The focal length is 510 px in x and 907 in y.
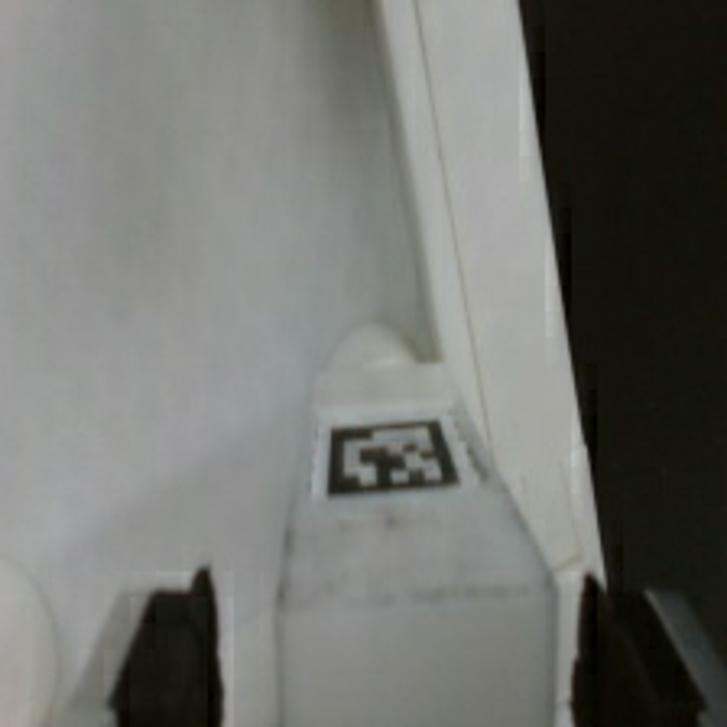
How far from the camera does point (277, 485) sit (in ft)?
0.475

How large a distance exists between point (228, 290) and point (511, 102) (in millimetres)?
77

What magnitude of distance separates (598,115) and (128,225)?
126mm

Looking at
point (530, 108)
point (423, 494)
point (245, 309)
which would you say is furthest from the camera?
point (245, 309)

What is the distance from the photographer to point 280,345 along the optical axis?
0.140 metres

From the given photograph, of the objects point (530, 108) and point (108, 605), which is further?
point (108, 605)

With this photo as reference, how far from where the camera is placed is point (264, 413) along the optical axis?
143mm

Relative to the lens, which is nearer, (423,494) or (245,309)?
(423,494)

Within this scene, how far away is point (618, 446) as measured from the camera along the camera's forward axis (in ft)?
0.491

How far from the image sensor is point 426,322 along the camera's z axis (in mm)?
135

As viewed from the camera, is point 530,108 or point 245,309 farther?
point 245,309

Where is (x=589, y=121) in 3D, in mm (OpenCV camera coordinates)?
(59, -36, 138)

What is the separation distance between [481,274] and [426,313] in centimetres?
1.9

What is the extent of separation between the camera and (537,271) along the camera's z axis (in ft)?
0.375

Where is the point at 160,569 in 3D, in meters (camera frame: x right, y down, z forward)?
(-0.059, 0.034, 0.146)

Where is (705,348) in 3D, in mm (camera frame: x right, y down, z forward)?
(97, -1, 147)

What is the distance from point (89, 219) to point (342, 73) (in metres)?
0.069

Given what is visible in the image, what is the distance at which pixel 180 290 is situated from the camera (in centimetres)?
13.7

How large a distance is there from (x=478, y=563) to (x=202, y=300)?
0.100 m

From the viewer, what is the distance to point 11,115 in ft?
0.426

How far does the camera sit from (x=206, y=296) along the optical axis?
0.453 ft

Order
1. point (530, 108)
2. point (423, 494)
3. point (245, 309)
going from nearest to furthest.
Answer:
point (423, 494) → point (530, 108) → point (245, 309)

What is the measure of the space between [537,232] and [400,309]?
0.131ft
